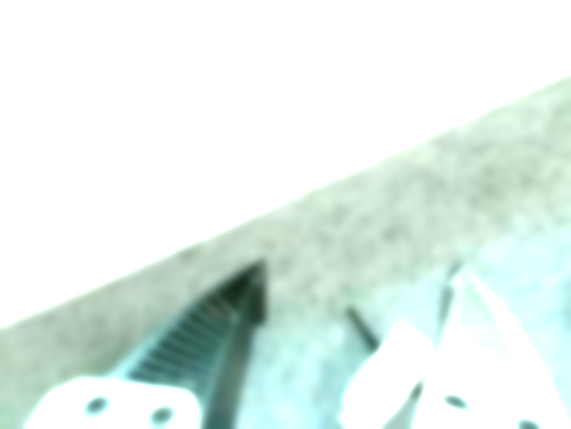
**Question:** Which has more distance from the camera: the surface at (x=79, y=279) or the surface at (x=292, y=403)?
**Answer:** the surface at (x=79, y=279)

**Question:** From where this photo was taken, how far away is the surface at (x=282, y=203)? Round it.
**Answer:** 31cm

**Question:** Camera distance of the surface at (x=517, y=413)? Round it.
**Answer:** 7cm

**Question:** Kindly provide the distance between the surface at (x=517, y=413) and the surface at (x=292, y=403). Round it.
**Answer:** 18cm

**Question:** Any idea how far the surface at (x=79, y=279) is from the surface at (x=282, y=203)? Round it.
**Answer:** 18cm

